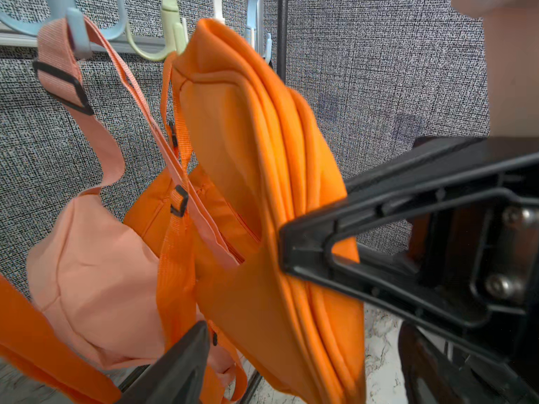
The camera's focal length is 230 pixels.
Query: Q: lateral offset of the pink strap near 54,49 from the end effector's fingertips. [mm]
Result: left by 142
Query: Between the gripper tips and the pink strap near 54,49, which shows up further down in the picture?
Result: the gripper tips
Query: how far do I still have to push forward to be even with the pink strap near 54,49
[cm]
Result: 9.6
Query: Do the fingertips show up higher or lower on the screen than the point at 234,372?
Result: higher
